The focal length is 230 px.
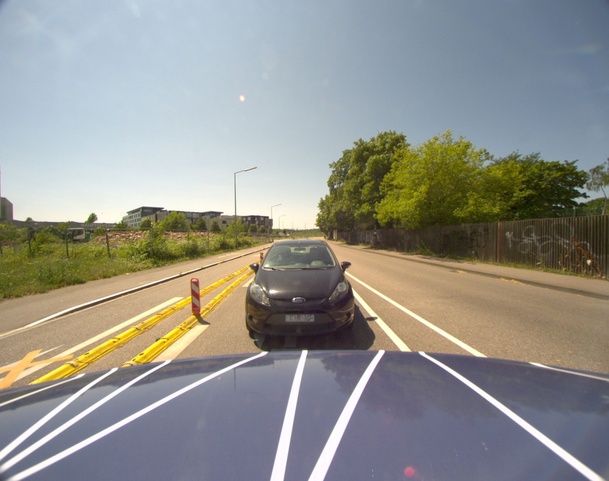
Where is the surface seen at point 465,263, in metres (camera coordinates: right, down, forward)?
(8.56, 1.23, 12.09)

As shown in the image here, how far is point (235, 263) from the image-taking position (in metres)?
14.6

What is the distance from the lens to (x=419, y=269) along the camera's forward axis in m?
11.7

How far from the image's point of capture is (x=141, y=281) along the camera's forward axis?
8489 mm

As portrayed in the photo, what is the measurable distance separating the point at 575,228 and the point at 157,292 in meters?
14.3

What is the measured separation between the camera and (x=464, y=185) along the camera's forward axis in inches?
628

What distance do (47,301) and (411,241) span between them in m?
20.0

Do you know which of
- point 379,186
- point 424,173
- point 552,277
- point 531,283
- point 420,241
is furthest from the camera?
point 379,186

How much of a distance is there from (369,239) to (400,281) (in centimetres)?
2010

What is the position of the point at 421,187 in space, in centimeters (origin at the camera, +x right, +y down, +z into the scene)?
(780, -352, 1502)

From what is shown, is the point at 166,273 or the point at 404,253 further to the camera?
the point at 404,253

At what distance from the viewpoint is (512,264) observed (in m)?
10.2

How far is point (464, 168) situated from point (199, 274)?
16.9 m

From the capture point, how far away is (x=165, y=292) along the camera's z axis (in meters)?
7.11

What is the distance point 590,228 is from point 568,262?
1.36 metres

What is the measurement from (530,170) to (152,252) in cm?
6399

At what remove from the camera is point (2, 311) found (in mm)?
5342

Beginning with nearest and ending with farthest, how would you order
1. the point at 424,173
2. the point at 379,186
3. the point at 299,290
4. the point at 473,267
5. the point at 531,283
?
the point at 299,290 < the point at 531,283 < the point at 473,267 < the point at 424,173 < the point at 379,186

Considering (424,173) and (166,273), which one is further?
(424,173)

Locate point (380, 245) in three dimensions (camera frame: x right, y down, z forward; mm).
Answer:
(8221, 516, 24499)

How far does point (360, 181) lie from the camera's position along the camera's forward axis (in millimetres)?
22974

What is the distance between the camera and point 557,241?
8524 mm

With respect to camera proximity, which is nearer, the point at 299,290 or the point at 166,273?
the point at 299,290
